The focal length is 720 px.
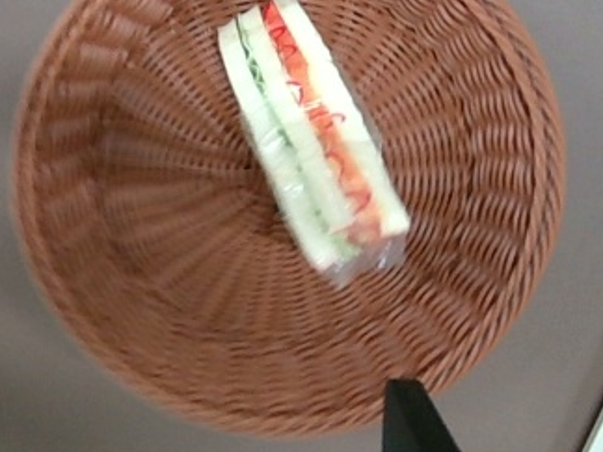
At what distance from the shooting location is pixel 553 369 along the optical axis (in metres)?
0.487

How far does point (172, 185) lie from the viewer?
0.422 meters

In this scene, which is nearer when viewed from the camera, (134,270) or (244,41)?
(244,41)

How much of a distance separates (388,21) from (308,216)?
0.471ft

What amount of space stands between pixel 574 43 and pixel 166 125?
0.240 m

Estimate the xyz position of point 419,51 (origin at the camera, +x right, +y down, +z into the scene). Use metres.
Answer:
(0.066, -0.099, 0.408)

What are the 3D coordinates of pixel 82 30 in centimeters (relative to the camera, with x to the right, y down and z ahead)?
(-11.2, -10.0, 35.3)

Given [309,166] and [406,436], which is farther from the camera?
[309,166]

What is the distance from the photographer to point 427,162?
42.6cm

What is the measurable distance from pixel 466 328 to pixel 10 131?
290mm

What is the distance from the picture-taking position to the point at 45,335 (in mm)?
460

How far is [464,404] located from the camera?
0.490 meters

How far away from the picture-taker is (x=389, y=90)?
41.2cm

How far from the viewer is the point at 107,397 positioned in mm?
476

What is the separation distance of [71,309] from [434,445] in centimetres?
31.6

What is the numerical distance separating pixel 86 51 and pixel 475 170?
0.231 metres

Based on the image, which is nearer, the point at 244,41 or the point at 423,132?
the point at 244,41

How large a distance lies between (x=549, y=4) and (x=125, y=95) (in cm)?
24.9

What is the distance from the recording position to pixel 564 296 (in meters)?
0.472

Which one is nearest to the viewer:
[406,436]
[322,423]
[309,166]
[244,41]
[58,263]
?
[406,436]

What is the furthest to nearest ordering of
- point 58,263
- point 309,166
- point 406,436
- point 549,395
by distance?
point 549,395
point 58,263
point 309,166
point 406,436

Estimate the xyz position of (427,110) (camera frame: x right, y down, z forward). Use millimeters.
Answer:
(71, -67, 417)

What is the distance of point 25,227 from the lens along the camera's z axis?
384mm
